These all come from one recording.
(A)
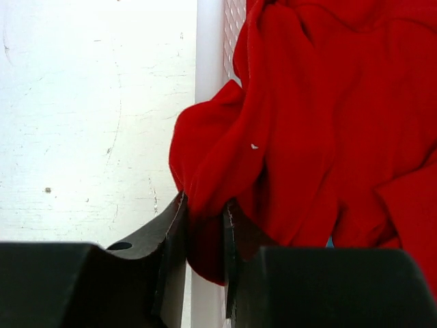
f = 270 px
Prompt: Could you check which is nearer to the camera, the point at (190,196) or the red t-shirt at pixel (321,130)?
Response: The point at (190,196)

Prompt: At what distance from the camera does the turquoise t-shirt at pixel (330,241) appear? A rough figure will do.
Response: ~7 inches

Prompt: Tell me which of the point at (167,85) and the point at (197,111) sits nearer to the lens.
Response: The point at (197,111)

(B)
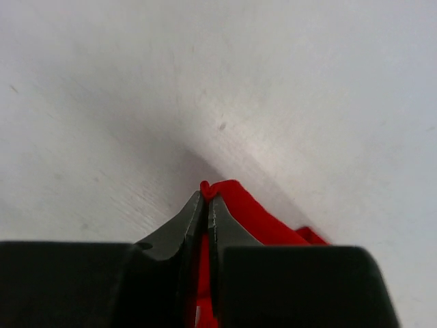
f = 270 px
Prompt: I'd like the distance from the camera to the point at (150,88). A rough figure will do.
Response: ~9 inches

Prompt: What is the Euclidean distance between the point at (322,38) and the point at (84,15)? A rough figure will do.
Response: ~8 inches

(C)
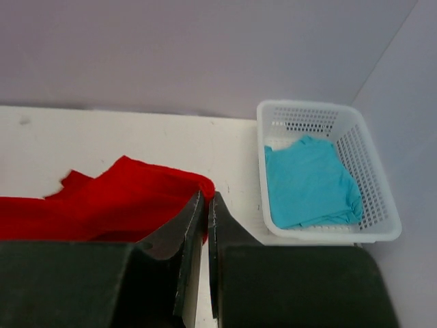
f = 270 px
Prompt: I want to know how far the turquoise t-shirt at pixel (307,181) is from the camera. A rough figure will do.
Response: ~25 inches

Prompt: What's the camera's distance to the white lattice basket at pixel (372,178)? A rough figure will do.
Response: ~23 inches

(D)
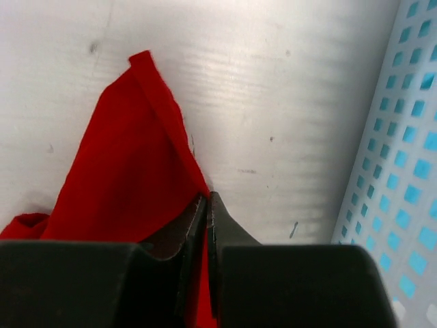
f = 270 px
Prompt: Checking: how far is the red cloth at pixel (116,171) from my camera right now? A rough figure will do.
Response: ~5 inches

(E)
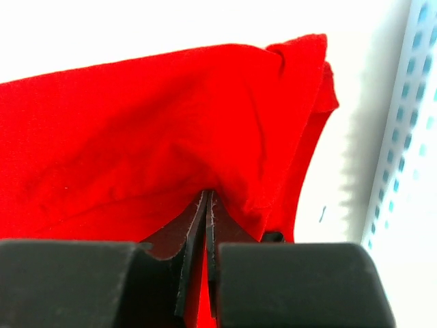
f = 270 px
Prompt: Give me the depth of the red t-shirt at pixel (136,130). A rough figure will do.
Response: ~5 inches

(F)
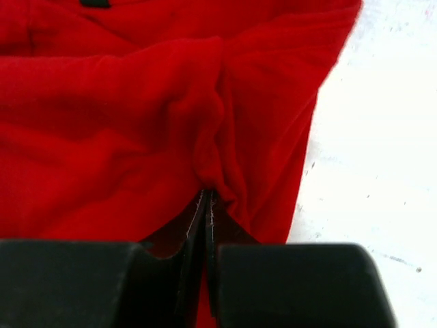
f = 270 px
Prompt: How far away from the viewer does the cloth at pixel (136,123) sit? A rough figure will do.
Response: ~5 inches

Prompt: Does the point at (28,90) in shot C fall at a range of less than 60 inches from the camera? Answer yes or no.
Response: Yes

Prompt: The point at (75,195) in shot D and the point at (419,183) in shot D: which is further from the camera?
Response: The point at (75,195) in shot D

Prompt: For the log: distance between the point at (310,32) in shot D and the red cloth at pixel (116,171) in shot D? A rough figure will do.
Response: ~5 inches

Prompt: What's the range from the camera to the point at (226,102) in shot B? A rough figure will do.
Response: ~10 inches

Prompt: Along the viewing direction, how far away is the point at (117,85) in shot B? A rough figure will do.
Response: ~9 inches

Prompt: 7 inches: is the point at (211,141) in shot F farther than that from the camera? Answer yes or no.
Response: No

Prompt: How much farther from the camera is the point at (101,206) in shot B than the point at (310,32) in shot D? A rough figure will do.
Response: 4 inches

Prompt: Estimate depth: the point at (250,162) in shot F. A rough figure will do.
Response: ~5 inches

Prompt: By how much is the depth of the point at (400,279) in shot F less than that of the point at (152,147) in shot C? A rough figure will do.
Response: 21 inches

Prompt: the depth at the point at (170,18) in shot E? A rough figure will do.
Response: ~5 inches

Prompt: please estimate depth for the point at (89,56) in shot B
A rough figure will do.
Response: ~9 inches

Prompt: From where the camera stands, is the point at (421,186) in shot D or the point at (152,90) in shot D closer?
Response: The point at (421,186) in shot D

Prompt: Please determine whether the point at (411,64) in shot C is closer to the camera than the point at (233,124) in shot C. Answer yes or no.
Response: Yes

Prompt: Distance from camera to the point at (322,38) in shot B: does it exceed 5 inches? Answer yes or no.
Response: Yes

